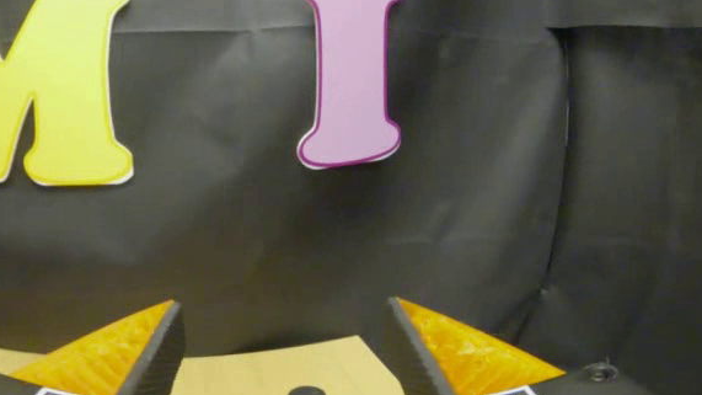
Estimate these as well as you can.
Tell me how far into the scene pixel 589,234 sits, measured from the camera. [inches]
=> Around 36.2 inches.
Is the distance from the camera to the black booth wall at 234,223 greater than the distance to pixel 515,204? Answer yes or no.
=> No.
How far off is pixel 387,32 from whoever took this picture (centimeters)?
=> Around 75.4 centimeters.
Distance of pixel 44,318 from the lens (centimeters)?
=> Around 60.4 centimeters.
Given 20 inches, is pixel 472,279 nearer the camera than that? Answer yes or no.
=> No.
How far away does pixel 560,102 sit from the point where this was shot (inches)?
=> Around 37.4 inches.
